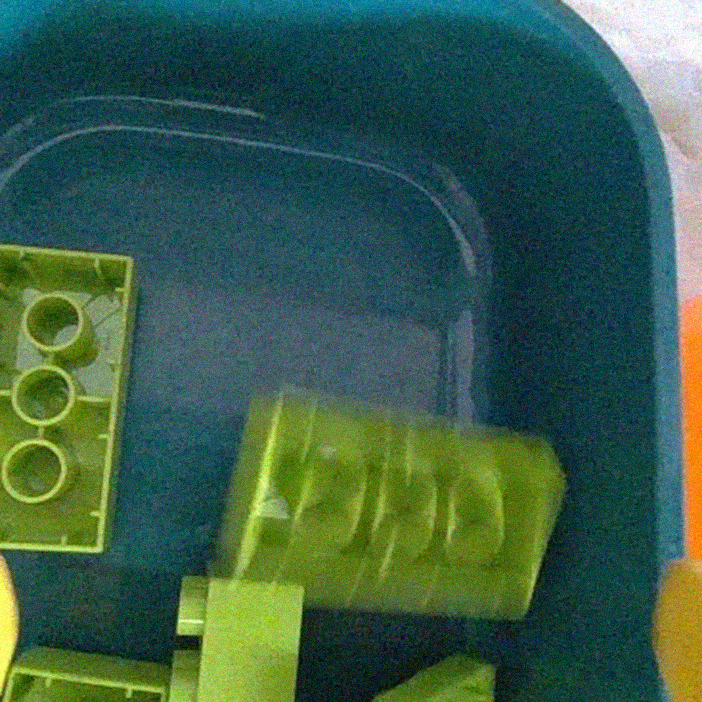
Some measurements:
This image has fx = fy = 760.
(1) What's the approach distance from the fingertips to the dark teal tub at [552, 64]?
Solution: Around 9.6 centimeters.
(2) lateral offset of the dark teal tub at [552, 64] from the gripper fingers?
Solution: Right by 4.6 centimeters.
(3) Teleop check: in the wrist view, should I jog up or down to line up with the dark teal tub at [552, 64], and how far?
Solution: Up by 5.1 centimeters.
